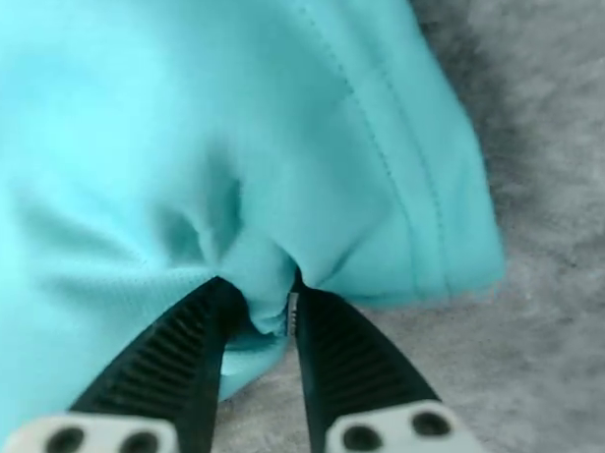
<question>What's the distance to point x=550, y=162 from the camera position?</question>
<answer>around 9.5 cm</answer>
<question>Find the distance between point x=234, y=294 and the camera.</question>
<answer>around 11.9 cm</answer>
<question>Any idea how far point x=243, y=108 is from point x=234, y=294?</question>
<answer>around 4.9 cm</answer>
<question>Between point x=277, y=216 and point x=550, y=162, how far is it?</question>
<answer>around 6.1 cm</answer>
